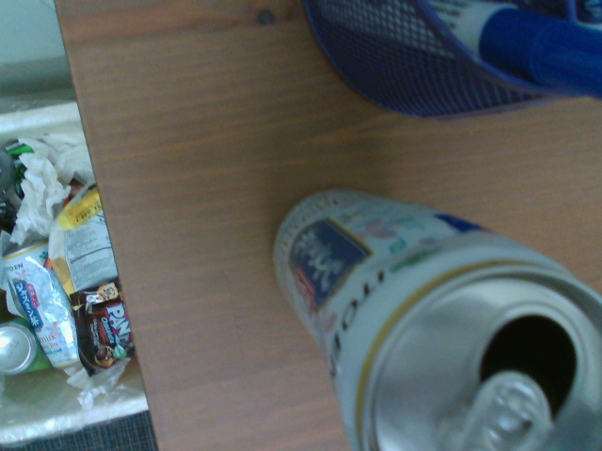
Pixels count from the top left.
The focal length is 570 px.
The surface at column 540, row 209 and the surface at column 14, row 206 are 57.6 cm apart.
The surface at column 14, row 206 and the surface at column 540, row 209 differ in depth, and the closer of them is the surface at column 540, row 209.
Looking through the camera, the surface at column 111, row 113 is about 22.1 cm away.
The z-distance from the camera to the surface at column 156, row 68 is 22.1 cm.
